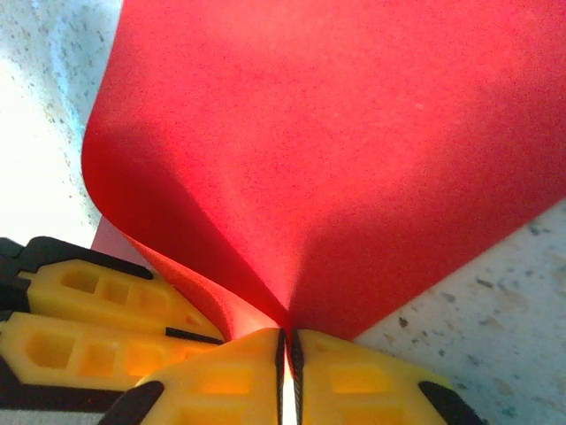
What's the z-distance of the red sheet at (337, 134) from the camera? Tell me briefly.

The red sheet at (337, 134) has a depth from the camera of 6.3cm.

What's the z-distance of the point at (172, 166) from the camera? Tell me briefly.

The point at (172, 166) is at a depth of 9.8cm.

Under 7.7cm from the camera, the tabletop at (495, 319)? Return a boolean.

true

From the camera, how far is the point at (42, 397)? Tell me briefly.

The z-distance from the camera to the point at (42, 397) is 7.4cm.

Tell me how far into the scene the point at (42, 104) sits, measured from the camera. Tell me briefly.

The point at (42, 104) sits 14.7cm from the camera.

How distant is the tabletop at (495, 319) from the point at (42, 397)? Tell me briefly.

The distance separating the point at (42, 397) and the tabletop at (495, 319) is roughly 9.1cm.

